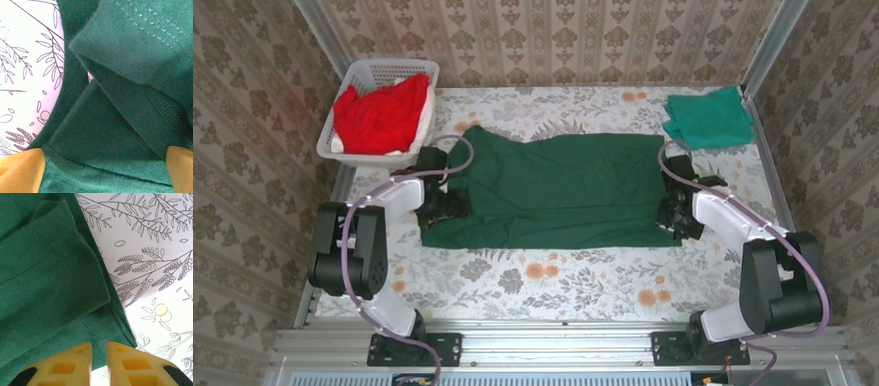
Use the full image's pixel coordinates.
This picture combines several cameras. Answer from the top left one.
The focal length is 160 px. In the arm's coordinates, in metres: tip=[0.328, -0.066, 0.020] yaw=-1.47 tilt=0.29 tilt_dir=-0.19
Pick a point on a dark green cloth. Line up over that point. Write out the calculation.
Dark green cloth: pixel (132, 80)
Spot straight below the gripper: (104, 152)
Error right in the picture ≈ 0.014 m
Error up in the picture ≈ 0.044 m
Picture right, in the arm's axes = (cos(yaw), sin(yaw)) = (cos(-1.47), sin(-1.47)) = (0.101, -0.995)
Picture up, in the arm's axes = (-sin(yaw), cos(yaw)) = (0.995, 0.101)
Move = error right × picture right + error up × picture up = 0.014 × (0.101, -0.995) + 0.044 × (0.995, 0.101) = (0.045, -0.009) m
New position = tip + move = (0.328, -0.066) + (0.045, -0.009) = (0.373, -0.075) m
Distance to move = √(0.045² + (-0.009)²) = 0.046 m
Lined up before the move (within 0.02 m)? 0.046 ≥ 0.02, so no
